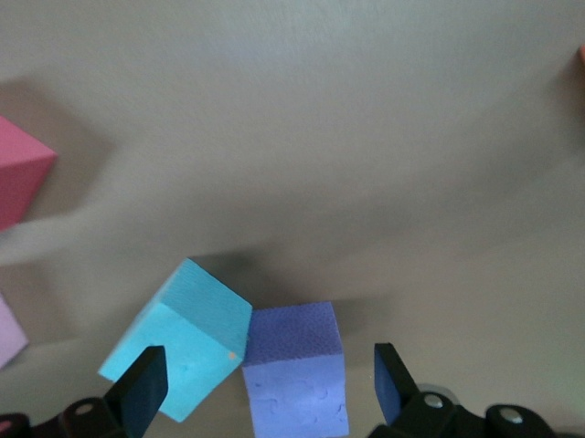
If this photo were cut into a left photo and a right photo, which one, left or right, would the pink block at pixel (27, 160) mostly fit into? left
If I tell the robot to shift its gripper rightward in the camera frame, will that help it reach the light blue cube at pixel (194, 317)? no
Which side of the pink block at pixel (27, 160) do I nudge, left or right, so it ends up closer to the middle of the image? left
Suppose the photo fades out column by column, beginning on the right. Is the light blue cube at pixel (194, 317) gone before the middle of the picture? no
